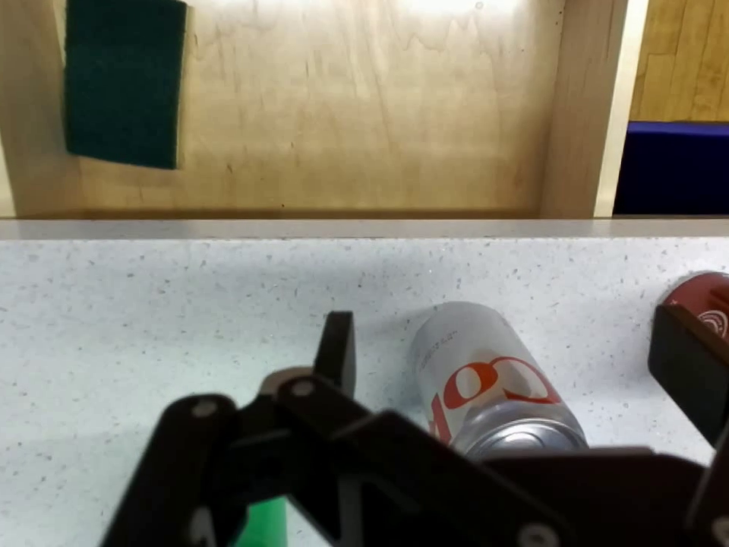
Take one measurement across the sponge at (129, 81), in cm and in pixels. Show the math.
True size ~ 7.3 cm
Edge pixels: (64, 79), (179, 84)
Size in the image = sqrt((179 - 64)**2 + (84 - 79)**2) = 115 px
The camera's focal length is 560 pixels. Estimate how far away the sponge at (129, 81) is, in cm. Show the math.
Distance from the camera = focal length * true size / size in the image = 560 * 7.3 / 115 = 35.5 cm
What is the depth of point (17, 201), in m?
0.316
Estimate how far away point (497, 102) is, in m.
0.414
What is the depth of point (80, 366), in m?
0.280
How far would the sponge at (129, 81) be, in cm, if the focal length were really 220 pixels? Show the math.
Distance from the camera = focal length * true size / size in the image = 220 * 7.3 / 115 = 14.0 cm
